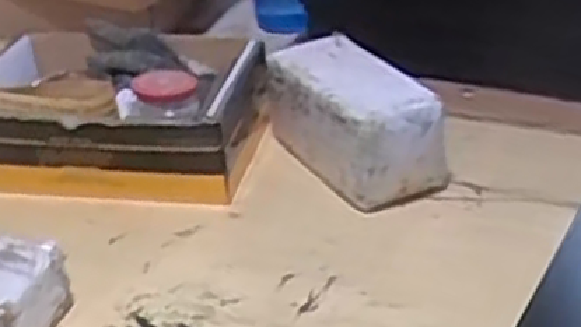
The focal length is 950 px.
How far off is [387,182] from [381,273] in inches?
4.91

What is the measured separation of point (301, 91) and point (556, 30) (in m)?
0.30

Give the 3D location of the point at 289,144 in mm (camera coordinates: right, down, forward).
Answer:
(-1, -22, 1137)

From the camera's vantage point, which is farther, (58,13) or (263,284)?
(58,13)

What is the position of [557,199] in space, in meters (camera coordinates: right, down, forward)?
(0.274, 0.037, 0.970)

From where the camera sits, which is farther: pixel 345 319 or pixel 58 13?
pixel 58 13

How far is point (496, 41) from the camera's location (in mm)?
1168

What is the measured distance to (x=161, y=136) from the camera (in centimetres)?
99.9

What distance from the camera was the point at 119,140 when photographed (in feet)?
3.33

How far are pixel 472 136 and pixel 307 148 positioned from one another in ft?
0.62

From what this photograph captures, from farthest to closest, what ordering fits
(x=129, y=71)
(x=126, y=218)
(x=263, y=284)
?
1. (x=129, y=71)
2. (x=126, y=218)
3. (x=263, y=284)

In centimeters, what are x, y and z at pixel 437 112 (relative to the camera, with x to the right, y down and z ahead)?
(15.0, -5.2, 97.9)

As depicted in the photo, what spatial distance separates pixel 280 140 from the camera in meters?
1.17

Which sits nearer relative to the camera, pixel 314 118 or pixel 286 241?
pixel 286 241

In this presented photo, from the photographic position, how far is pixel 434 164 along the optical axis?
3.233 feet

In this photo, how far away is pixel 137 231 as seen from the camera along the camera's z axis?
99.4 centimetres

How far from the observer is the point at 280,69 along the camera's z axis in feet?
3.68

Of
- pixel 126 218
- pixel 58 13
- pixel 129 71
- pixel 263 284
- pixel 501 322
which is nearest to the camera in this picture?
pixel 501 322

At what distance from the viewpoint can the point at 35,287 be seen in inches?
31.94

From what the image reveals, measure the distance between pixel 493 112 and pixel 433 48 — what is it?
6.07 inches

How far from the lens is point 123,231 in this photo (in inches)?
39.19

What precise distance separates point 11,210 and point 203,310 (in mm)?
296
